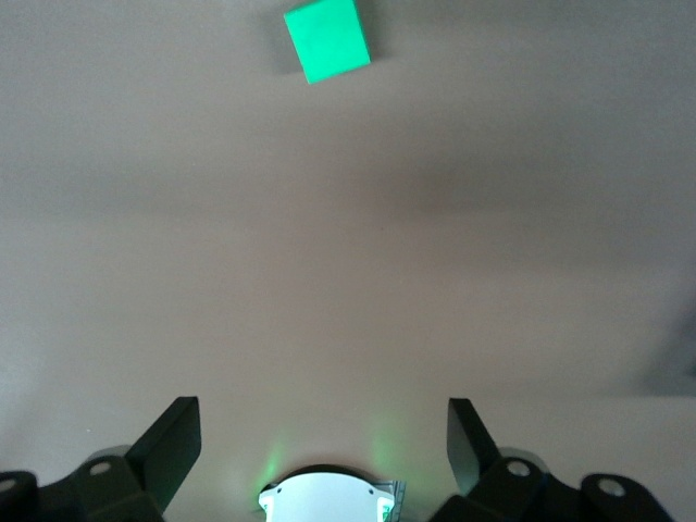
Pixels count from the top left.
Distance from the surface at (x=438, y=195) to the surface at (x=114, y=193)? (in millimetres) roughly 235 mm
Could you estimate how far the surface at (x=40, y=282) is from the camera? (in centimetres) I'd say 36.0 cm.
